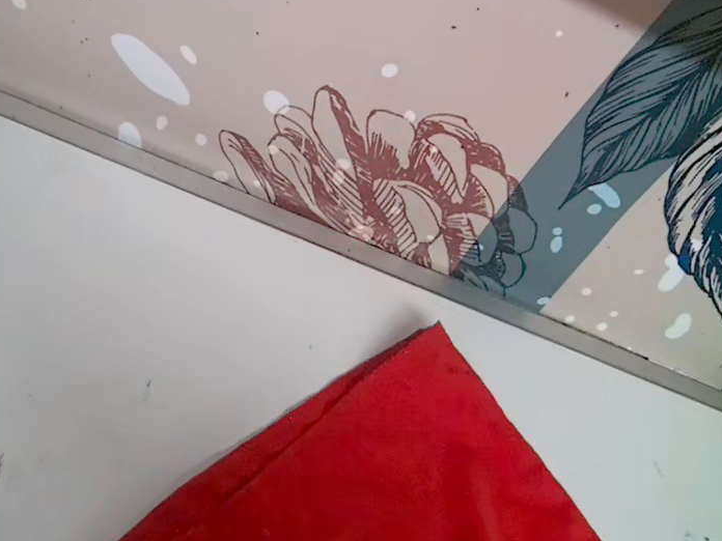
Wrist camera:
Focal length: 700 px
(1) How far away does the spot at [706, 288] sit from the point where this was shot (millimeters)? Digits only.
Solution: 601
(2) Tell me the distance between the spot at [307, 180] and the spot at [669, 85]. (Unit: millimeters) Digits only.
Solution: 256
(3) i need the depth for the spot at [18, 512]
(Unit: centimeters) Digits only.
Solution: 34.3
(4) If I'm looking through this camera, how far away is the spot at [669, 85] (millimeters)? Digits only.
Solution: 472
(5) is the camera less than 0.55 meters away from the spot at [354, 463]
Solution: yes
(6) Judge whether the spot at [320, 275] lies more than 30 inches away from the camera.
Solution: no
